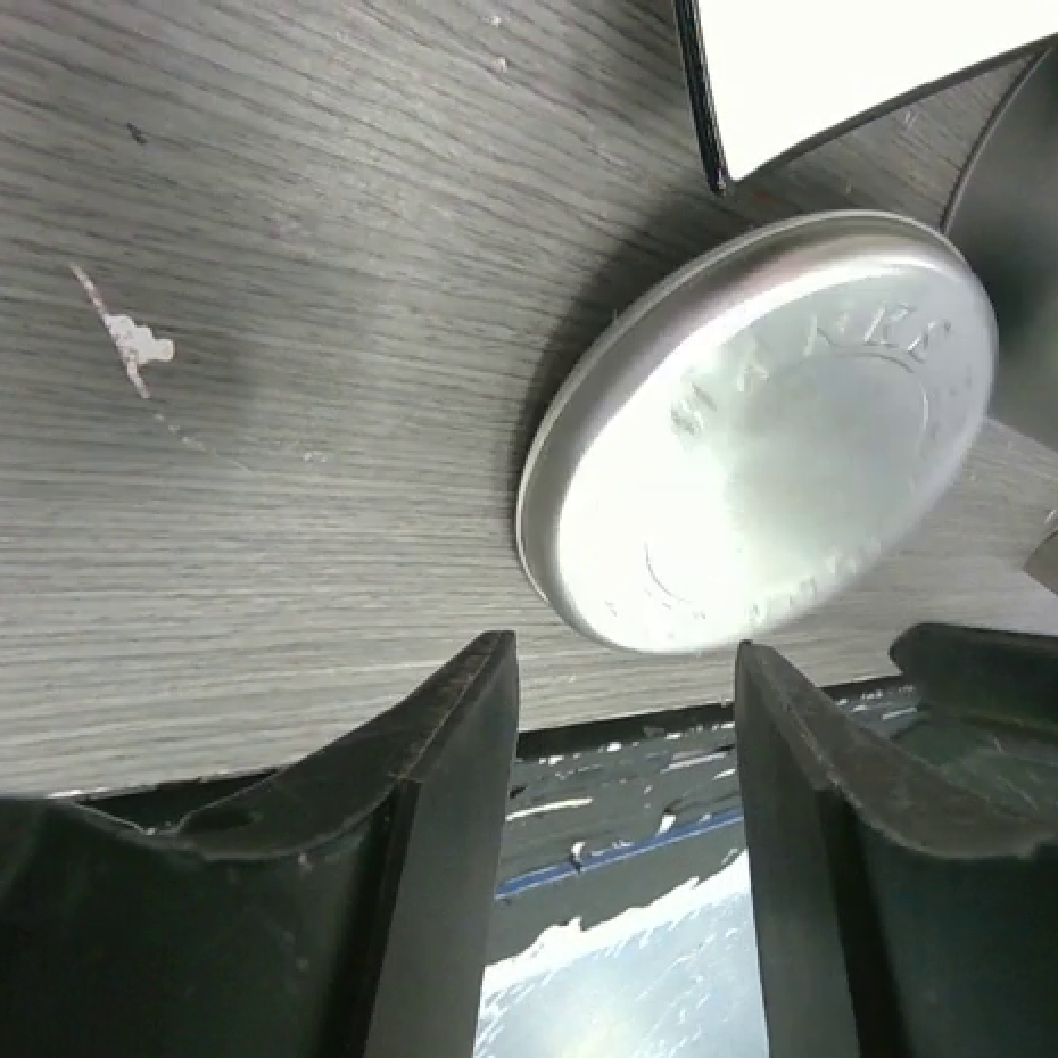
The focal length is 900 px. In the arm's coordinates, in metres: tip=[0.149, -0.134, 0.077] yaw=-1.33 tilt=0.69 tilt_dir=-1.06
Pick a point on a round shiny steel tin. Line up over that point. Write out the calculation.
Round shiny steel tin: at (774, 415)
Where the gripper would land: (425, 464)
Offset right in the image ≈ 0.073 m
Offset up in the image ≈ 0.000 m
Image right, in the arm's axes = (cos(yaw), sin(yaw)) = (cos(-1.33), sin(-1.33)) = (0.238, -0.971)
Image up, in the arm's axes = (-sin(yaw), cos(yaw)) = (0.971, 0.238)
Move = offset right * image right + offset up * image up = 0.073 * (0.238, -0.971) + 0.000 * (0.971, 0.238) = (0.017, -0.071) m
Goal = tip + move = (0.149, -0.134) + (0.017, -0.071) = (0.166, -0.205) m
Distance to move = sqrt(0.017^2 + (-0.071)^2) = 0.073 m
Lined up to begin with (within 0.02 m)? 0.073 >= 0.02, so no
